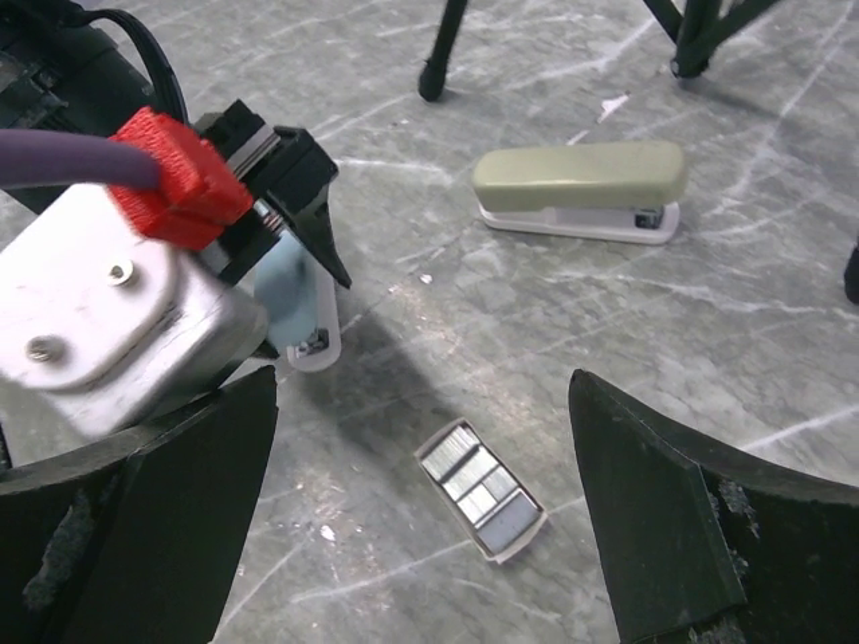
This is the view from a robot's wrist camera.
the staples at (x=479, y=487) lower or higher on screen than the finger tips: Lower
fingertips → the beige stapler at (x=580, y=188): 15.1 cm
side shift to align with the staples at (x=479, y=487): Right 2.3 cm
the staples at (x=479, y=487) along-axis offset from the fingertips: 1.2 cm
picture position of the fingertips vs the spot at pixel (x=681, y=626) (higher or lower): Higher
